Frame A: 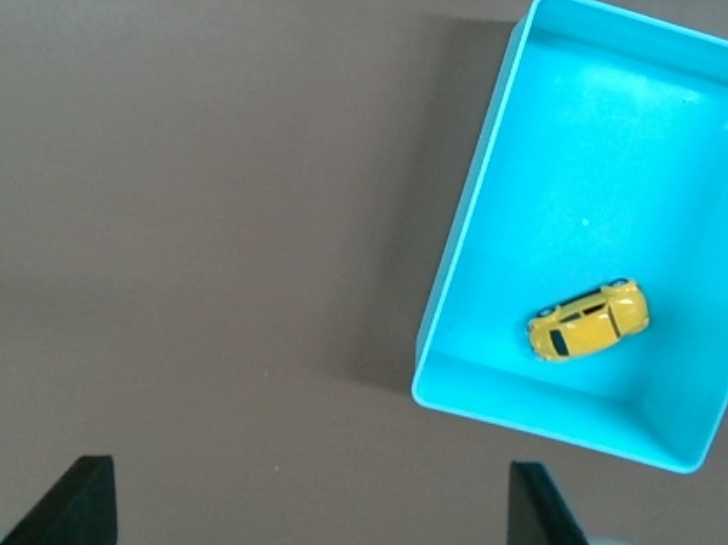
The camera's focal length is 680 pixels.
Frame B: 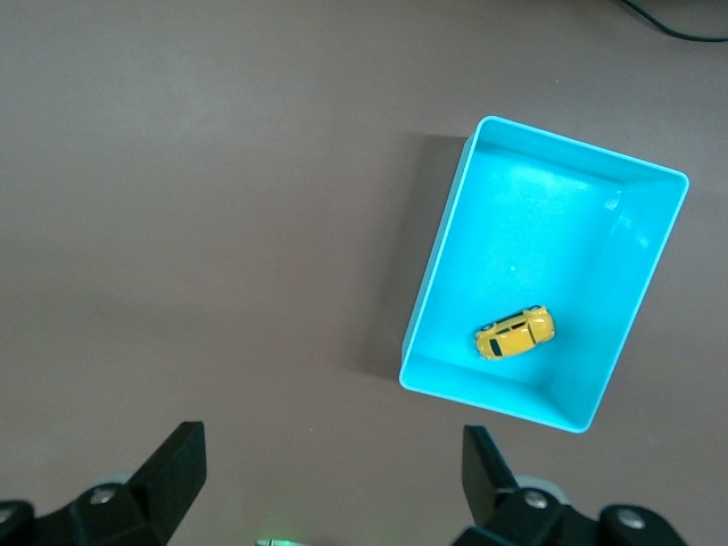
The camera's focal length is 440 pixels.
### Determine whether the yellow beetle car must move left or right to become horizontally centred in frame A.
Left

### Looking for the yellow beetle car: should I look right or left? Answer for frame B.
Right

